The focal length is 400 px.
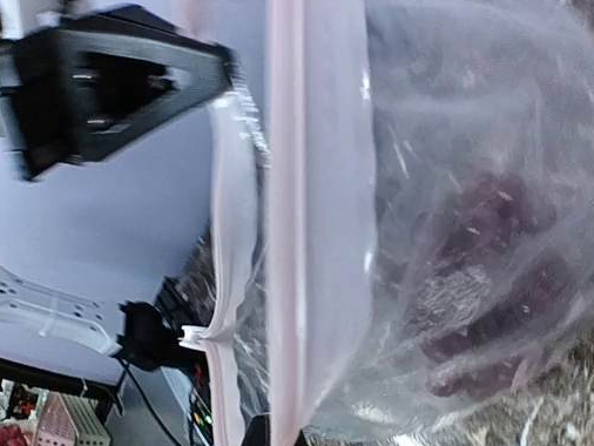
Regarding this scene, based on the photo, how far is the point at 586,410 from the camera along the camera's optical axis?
233 millimetres

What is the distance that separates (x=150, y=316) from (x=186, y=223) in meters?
0.270

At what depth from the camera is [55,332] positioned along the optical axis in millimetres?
433

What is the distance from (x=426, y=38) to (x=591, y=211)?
0.971 feet

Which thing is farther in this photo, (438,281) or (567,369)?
(438,281)

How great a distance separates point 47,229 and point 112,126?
0.582 metres

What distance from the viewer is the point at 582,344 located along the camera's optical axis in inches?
10.07

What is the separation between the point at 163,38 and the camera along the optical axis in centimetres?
13.7

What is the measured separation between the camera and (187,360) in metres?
0.565

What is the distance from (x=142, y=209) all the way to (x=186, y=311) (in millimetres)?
206

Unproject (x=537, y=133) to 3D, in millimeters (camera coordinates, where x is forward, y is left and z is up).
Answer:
(348, -241, 89)

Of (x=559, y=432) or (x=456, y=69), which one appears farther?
(x=456, y=69)

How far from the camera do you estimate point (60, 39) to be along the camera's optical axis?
5.45 inches

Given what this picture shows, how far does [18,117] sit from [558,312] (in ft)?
1.273

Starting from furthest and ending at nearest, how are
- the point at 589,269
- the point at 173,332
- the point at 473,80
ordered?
the point at 173,332, the point at 473,80, the point at 589,269

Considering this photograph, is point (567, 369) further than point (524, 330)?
No

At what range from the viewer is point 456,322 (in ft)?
1.110

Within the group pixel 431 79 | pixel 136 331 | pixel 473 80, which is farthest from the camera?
pixel 136 331

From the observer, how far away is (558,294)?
28.7 centimetres

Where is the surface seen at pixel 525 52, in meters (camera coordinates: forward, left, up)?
(0.377, -0.260, 0.192)

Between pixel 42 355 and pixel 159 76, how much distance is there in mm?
723

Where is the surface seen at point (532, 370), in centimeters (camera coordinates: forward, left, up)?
(27.8, -19.6, -12.0)

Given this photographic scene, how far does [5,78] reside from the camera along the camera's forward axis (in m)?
0.136
